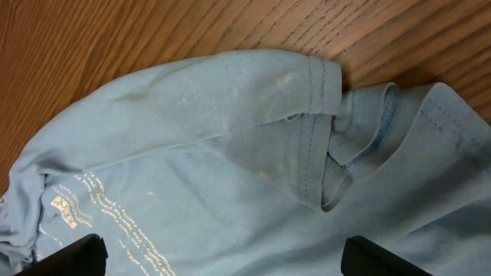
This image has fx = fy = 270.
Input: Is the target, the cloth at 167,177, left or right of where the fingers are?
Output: Left.
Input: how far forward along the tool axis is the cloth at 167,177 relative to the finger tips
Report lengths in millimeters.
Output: 124 mm.
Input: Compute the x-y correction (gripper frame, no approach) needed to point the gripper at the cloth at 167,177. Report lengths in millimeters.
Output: Left 47 mm and down 43 mm.
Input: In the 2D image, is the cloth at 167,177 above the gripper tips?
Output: Yes.
